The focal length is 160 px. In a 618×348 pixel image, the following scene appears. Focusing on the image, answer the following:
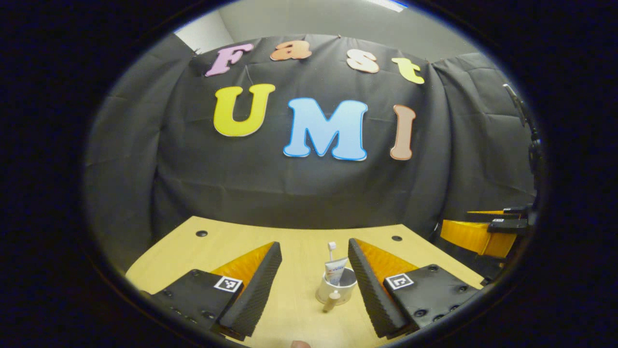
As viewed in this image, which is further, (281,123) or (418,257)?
(281,123)

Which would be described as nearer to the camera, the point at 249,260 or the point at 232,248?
the point at 249,260

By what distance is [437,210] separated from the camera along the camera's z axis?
2.078ft

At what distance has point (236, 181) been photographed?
63.0cm

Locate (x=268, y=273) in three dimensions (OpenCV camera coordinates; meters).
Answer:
(-0.032, 0.082, 0.093)

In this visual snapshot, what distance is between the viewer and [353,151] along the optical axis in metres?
0.629

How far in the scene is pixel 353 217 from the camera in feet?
2.316

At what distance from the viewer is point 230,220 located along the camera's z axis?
0.655m

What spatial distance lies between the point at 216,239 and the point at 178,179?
0.441 meters

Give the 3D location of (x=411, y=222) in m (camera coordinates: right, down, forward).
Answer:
(0.556, 0.278, 0.694)

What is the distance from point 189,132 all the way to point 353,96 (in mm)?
800

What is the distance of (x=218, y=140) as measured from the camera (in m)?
0.590

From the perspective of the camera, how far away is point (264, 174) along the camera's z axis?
636mm

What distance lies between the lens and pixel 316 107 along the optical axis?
22.93 inches

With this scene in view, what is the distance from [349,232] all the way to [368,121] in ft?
1.881

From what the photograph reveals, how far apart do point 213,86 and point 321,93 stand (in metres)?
0.520
